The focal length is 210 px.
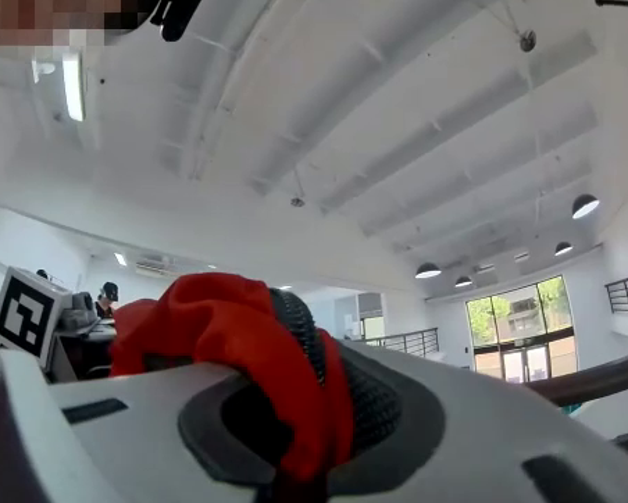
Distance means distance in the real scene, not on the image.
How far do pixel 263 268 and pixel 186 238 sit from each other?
1.329m

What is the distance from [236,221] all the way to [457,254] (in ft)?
21.104

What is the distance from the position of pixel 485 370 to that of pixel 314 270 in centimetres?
725.4

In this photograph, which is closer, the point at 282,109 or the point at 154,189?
the point at 282,109

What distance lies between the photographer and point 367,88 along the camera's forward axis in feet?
6.221

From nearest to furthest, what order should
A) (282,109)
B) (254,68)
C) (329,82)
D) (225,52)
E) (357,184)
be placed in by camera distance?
(225,52), (254,68), (329,82), (282,109), (357,184)

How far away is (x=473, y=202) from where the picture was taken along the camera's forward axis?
393.6 cm

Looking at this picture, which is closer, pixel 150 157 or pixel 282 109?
pixel 282 109

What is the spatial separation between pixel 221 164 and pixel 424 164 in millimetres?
3466

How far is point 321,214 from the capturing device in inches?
178.74

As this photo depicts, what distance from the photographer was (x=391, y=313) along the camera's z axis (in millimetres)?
5765

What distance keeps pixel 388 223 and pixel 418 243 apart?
4.433 ft

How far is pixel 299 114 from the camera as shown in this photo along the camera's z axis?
233.5 cm

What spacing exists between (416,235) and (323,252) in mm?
2868

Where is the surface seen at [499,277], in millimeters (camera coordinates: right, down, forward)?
(5275, 827, 4782)

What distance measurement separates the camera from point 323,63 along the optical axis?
1.710 meters

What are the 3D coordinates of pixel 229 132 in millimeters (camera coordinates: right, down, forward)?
(-1168, -1623, 2492)

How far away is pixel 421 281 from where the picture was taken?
694.5cm

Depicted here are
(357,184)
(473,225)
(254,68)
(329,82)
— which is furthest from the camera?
(473,225)

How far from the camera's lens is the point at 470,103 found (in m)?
2.036

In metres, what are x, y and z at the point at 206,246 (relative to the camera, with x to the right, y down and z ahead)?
(-1.635, -0.058, 2.964)

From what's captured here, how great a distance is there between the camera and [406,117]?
2.399 meters

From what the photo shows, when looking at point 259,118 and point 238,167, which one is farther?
point 238,167
